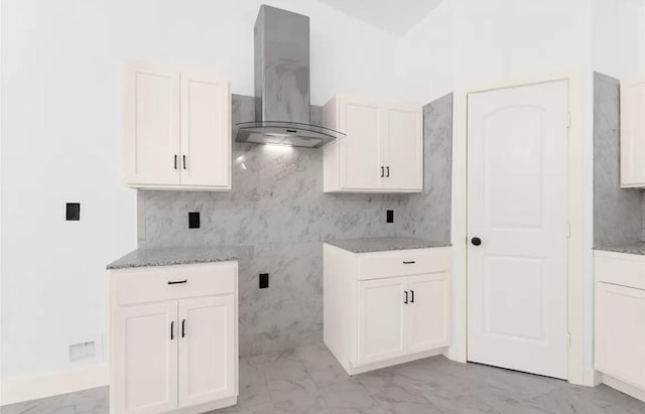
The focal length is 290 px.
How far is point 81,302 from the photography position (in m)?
2.03

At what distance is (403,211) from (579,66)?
5.55 ft

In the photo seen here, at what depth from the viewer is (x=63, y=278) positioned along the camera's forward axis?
6.54 ft

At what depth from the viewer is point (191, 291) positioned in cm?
169

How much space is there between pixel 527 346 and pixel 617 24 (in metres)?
2.45

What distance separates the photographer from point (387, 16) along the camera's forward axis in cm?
286

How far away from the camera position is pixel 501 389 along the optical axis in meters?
1.98

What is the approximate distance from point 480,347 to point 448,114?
1.90m

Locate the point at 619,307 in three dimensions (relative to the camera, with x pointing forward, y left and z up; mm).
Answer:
(1907, -1940, -659)

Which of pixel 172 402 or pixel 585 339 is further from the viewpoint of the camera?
pixel 585 339

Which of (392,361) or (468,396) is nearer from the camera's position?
(468,396)

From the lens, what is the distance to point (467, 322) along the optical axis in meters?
2.36

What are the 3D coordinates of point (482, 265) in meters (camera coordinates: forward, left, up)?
(2.31, -1.26, -0.46)

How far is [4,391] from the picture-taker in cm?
186

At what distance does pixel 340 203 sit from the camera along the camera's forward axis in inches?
109

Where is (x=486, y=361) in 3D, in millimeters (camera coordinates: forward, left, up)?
(2281, -1280, -1205)

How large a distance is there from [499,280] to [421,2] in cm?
251

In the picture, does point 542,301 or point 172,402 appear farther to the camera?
point 542,301

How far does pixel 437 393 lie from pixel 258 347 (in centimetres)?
142

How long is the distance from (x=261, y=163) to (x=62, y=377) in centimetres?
203

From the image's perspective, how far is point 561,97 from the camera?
2.07m
